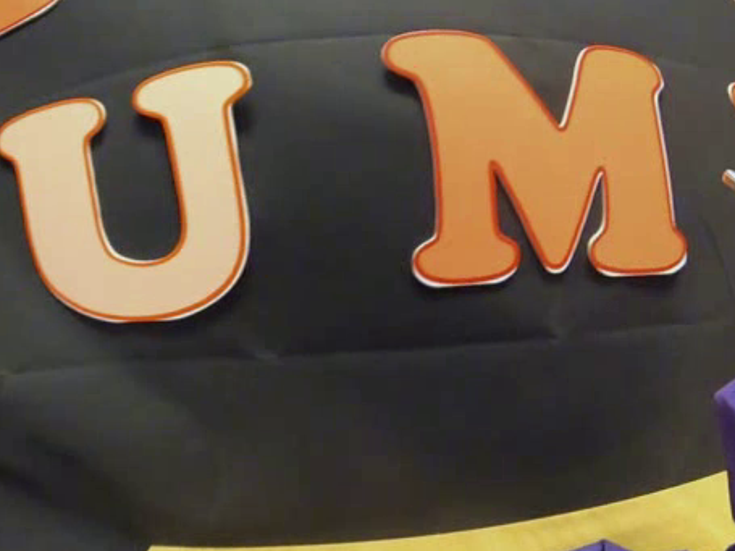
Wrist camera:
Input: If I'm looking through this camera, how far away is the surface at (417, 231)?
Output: 58.7 centimetres
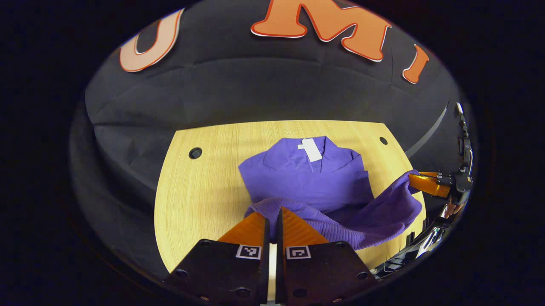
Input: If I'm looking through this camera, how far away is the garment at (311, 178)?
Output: 39.7 centimetres
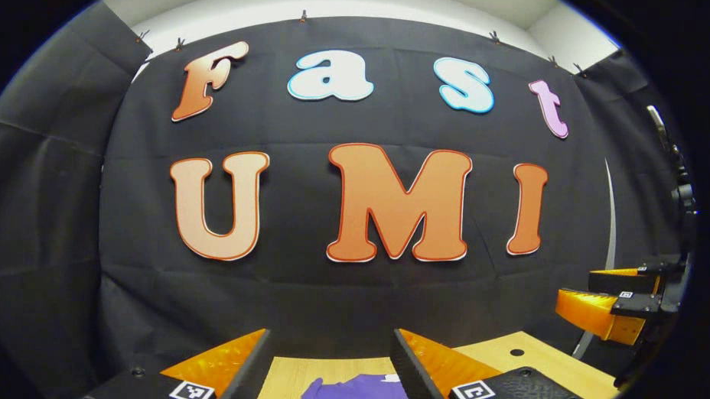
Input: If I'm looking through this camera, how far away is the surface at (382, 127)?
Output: 63.4 centimetres
